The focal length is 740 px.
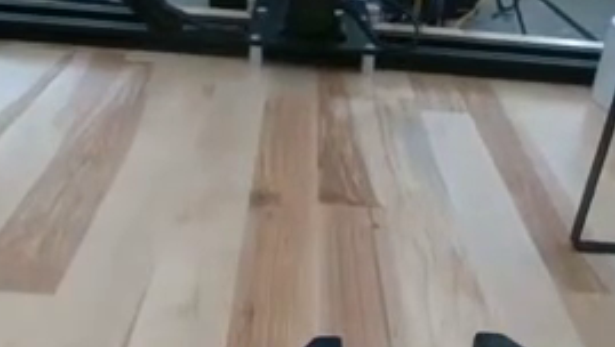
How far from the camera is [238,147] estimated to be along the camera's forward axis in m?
0.547

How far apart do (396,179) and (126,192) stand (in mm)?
181

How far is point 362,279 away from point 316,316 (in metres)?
0.044

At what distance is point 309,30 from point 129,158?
0.286 metres

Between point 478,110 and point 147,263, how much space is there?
37.1 cm

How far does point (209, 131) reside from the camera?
1.870 feet

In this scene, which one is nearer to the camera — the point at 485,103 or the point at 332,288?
the point at 332,288

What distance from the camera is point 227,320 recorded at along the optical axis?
0.358m

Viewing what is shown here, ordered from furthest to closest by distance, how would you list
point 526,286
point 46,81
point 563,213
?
point 46,81 > point 563,213 > point 526,286

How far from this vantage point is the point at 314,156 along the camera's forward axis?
544 millimetres

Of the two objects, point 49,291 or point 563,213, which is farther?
point 563,213

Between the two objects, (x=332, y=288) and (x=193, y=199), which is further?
(x=193, y=199)

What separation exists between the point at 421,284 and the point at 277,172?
0.155 m

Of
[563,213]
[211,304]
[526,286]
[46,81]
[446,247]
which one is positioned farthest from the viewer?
[46,81]

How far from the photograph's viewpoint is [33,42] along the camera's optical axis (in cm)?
74.8

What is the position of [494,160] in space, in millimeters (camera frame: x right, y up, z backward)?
(142, 9, -561)

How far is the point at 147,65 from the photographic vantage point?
0.713 metres

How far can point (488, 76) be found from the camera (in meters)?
0.775

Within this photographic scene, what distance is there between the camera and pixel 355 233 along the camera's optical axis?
0.442m

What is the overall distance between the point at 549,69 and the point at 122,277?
1.789 feet

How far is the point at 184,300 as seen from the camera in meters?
0.370

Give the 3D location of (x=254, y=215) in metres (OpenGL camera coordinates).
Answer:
(-0.031, -0.027, -0.454)

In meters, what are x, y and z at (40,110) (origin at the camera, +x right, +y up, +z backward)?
(-0.204, 0.046, -0.582)
